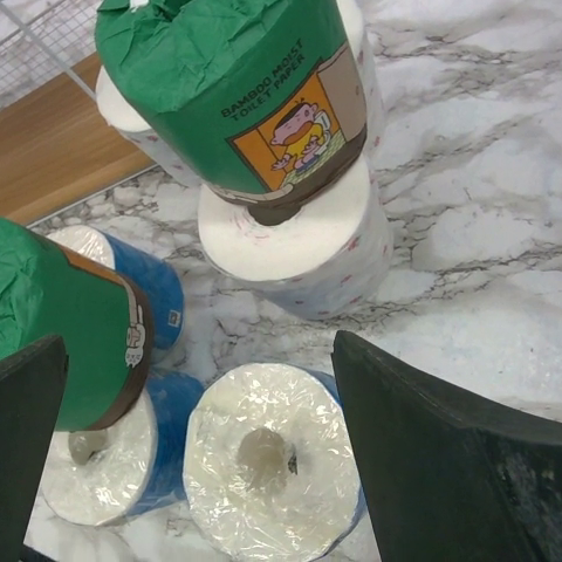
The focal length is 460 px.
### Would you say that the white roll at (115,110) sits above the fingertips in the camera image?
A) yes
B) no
A

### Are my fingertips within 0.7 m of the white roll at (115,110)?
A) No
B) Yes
B

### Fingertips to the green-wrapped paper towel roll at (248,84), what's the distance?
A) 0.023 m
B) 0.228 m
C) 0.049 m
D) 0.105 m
D

